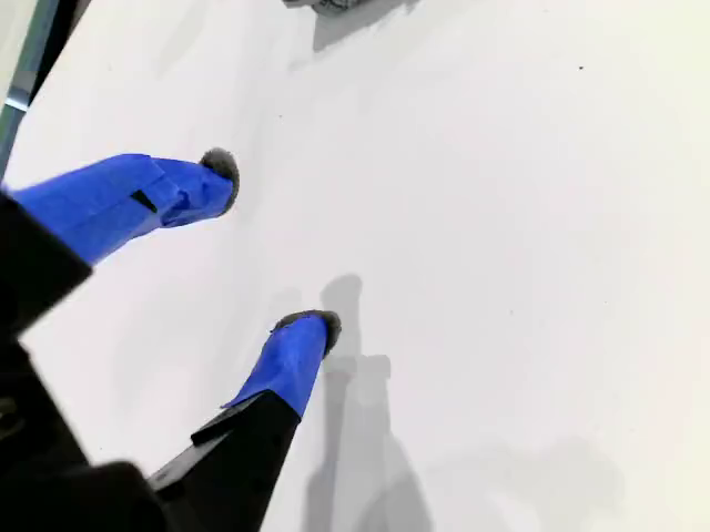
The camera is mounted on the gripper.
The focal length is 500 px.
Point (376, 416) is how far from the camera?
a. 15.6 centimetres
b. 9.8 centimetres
a.

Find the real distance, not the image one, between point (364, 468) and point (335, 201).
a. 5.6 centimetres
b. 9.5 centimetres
b.

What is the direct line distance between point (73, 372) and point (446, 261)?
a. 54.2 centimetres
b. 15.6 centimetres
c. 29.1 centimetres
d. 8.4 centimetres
c.

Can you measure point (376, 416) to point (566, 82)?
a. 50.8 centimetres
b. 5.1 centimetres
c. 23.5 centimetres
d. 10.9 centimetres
d.

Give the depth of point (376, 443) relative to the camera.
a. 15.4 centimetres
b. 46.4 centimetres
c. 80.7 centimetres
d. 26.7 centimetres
a.

